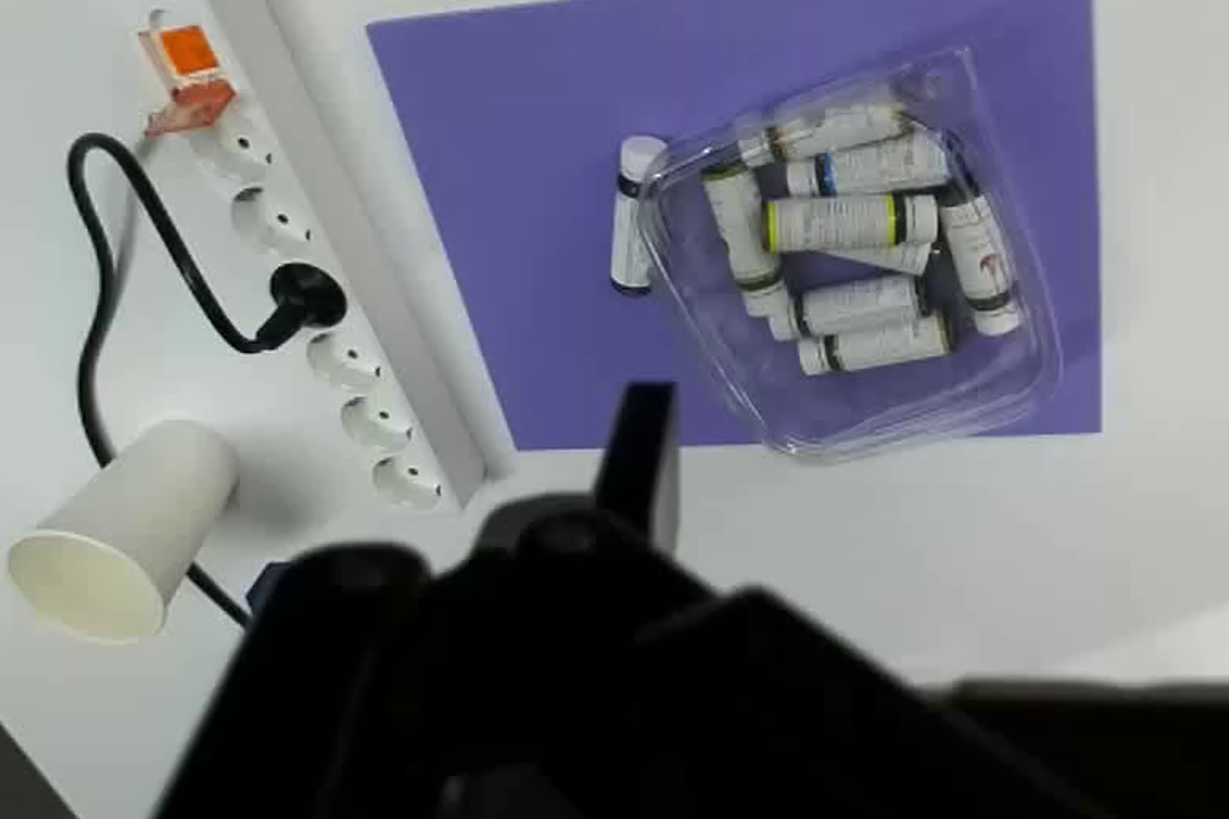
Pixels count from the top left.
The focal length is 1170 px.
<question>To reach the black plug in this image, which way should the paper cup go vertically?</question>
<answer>Up</answer>
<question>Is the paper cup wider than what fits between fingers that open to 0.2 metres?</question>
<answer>No</answer>
